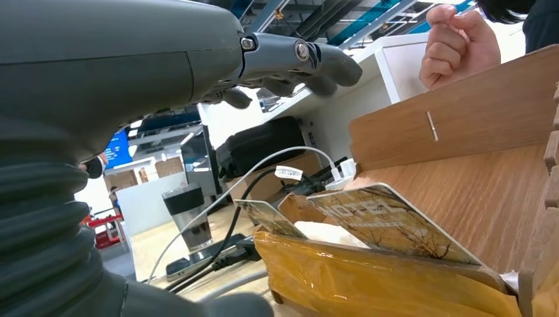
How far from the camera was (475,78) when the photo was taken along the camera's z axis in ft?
0.670
